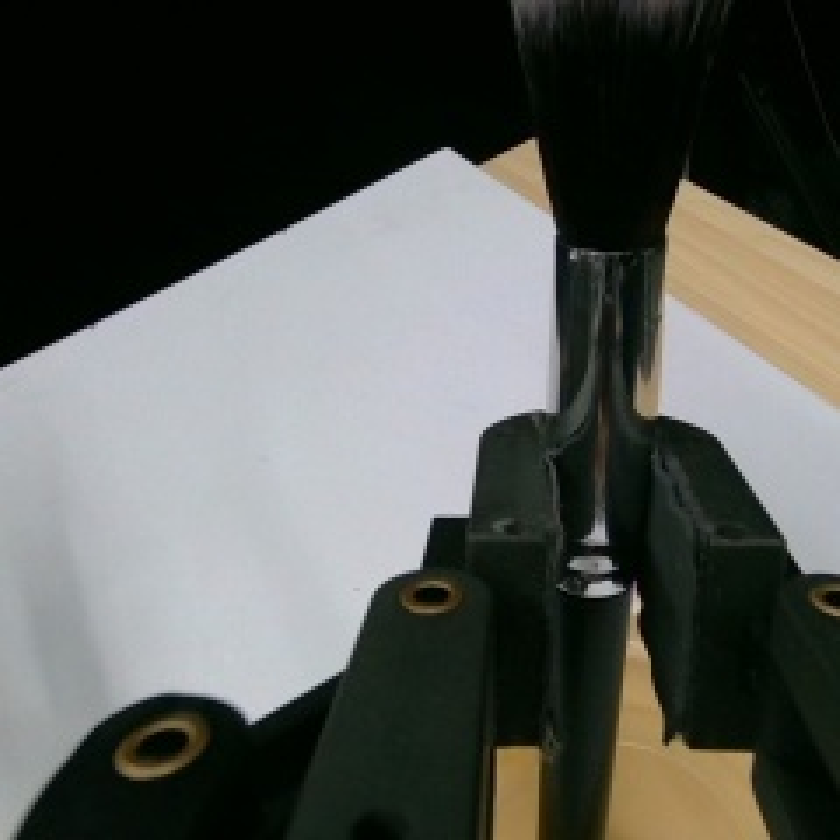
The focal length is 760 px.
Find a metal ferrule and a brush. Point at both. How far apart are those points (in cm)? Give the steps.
Metal ferrule: pixel (607, 295), depth ≈ 8.1 cm
Brush: pixel (614, 54), depth ≈ 6.6 cm
Difference across the image ≈ 1.9 cm
Depth difference = 8.1 - 6.6 = 1.5 cm
Total distance = √(difference across the image² + depth difference²) = √(1.9² + 1.5²) = 2.4 cm
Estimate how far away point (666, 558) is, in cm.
8.2
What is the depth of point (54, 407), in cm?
40.2
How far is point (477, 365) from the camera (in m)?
0.370
